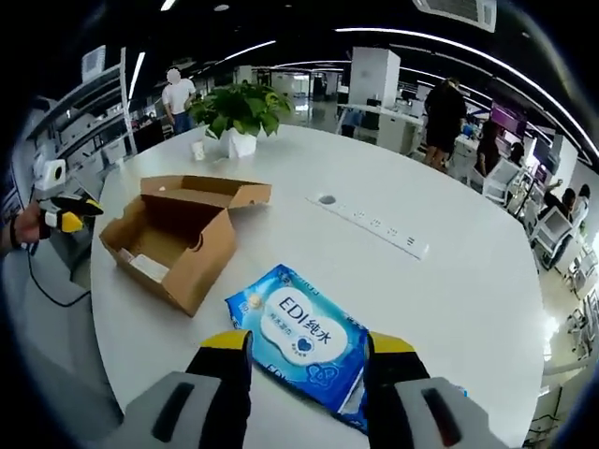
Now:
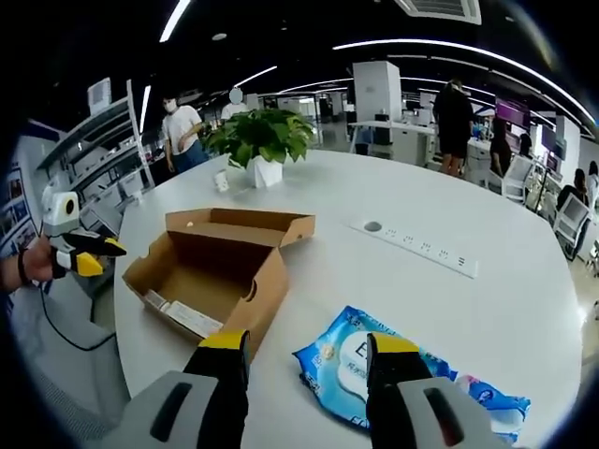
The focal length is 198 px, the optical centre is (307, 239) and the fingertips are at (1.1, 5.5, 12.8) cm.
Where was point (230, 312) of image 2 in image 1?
[176, 259]
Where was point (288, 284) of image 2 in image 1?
[236, 244]
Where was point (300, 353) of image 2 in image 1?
[230, 299]
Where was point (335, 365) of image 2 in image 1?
[260, 314]
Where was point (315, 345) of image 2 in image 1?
[244, 293]
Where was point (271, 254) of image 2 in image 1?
[220, 214]
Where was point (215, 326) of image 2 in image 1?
[166, 272]
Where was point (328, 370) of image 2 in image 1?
[253, 318]
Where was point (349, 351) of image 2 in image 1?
[274, 303]
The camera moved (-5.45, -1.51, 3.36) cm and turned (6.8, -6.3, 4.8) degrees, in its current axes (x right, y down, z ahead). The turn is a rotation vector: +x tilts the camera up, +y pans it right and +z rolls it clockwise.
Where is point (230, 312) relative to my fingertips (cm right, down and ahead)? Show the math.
Match in image 1: (176, 259)
Lens distortion: too large to triangulate
Depth by eye ≈ 28.4 cm
Right of the camera ≈ -12.3 cm
Down from the camera ≈ 11.7 cm
From the fingertips = (right, down, depth) − fingertips = (-12.3, 11.7, 28.4) − (1.1, 5.5, 12.8) = (-13.4, 6.2, 15.6) cm
Would closing now pinch that exact spot? no
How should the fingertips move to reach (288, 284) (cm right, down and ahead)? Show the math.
Match in image 1: (236, 244)
Lens distortion: too large to triangulate
Depth by eye ≈ 31.4 cm
Right of the camera ≈ -3.0 cm
Down from the camera ≈ 7.3 cm
From the fingertips = (right, down, depth) − fingertips = (-3.0, 7.3, 31.4) − (1.1, 5.5, 12.8) = (-4.1, 1.8, 18.6) cm
Would closing now pinch that exact spot? no
